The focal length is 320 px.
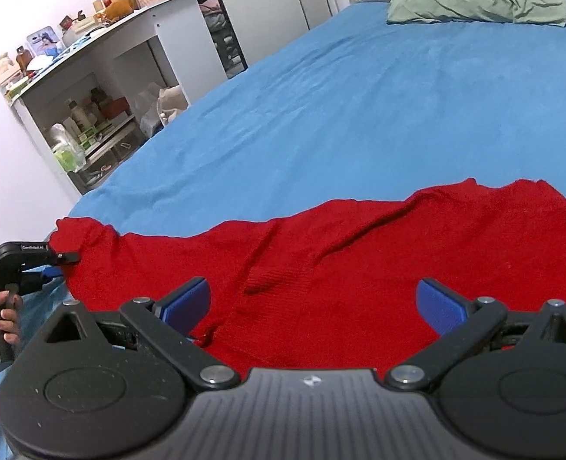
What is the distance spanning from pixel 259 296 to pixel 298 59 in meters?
0.733

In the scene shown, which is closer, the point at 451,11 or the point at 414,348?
the point at 414,348

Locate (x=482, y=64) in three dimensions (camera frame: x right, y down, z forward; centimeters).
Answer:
(41.6, -34.7, 52.2)

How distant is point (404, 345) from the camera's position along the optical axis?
21.4 centimetres

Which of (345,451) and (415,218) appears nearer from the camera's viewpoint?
(345,451)

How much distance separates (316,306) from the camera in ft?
0.868

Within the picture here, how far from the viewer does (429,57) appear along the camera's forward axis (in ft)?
2.020

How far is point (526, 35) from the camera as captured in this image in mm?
592

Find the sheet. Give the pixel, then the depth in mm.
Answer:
(393, 101), 497 mm

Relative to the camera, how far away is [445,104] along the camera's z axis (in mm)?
439

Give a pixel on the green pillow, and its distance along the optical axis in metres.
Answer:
[475, 1], 0.680 metres

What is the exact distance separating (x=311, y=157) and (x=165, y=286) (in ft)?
0.838

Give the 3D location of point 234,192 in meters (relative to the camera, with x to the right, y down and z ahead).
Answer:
(-0.065, -0.050, 0.430)

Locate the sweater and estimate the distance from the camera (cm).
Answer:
[393,249], 28.0 cm

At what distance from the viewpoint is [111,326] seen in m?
0.083

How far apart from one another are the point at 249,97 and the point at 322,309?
55.9 centimetres

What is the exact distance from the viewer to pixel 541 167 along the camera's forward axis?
0.921ft

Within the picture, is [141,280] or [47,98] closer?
[141,280]

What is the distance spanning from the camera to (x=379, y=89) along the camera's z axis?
1.794ft

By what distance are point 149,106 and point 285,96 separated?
668mm
